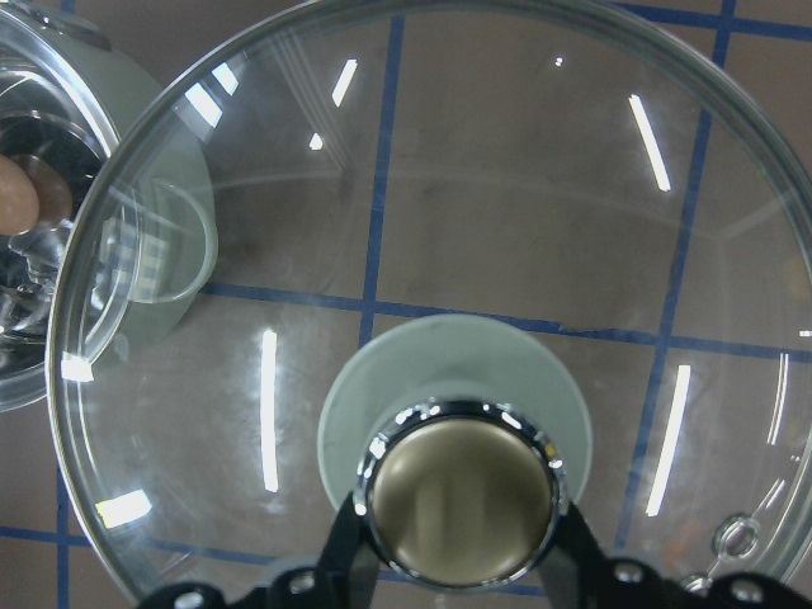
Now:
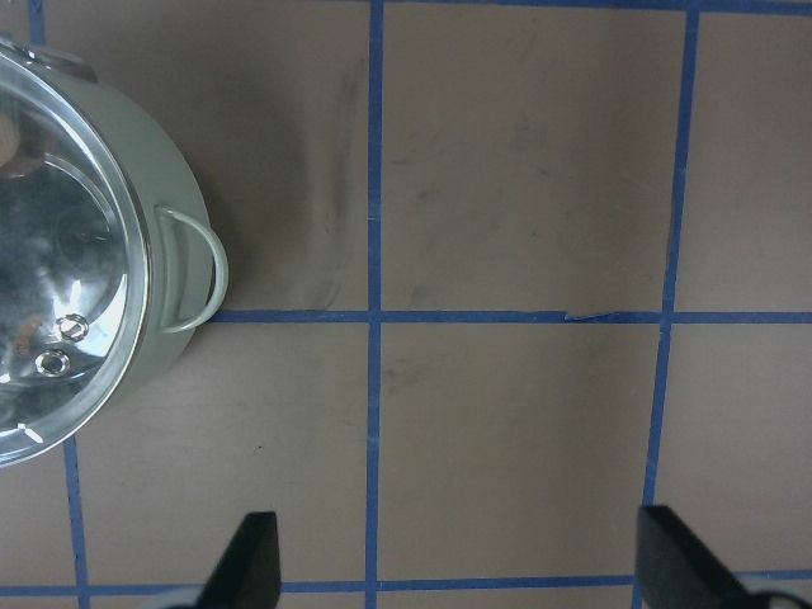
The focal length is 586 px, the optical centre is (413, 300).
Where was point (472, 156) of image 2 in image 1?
[481, 157]
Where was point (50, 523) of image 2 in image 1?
[37, 470]
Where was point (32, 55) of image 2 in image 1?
[46, 20]
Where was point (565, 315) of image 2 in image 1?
[559, 326]
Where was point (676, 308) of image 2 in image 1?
[674, 333]
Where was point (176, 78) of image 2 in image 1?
[197, 51]
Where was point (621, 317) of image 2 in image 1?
[616, 335]
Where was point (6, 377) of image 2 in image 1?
[2, 328]
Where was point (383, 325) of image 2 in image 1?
[376, 315]
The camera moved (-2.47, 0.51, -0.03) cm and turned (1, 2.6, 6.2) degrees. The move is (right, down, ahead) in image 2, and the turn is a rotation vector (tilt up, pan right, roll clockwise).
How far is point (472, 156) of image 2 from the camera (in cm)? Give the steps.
Same point in image 1: (481, 157)
Lens distortion: small
With the camera's turn undone = (481, 157) rotated by (-1, -2.6, -6.2) degrees = (439, 163)
Shift in x = 439 − 472 = -33 px
Pixels from centre = 439 − 413 = 26 px
Depth = (focal length × move right − pixels from centre × move ahead) ÷ shift = (586 × (-2.47) − 26 × (-0.03)) ÷ (-33) = (-1447.42 − (-0.78)) ÷ (-33) = -1446.64 ÷ (-33) = 43.8 cm
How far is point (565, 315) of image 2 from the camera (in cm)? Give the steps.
Same point in image 1: (559, 326)
Lens distortion: small
With the camera's turn undone = (559, 326) rotated by (-1, -2.6, -6.2) degrees = (534, 322)
Shift in x = 534 − 565 = -31 px
Pixels from centre = 534 − 413 = 121 px
Depth = (focal length × move right − pixels from centre × move ahead) ÷ shift = (586 × (-2.47) − 121 × (-0.03)) ÷ (-31) = (-1447.42 − (-3.63)) ÷ (-31) = -1443.79 ÷ (-31) = 46.6 cm
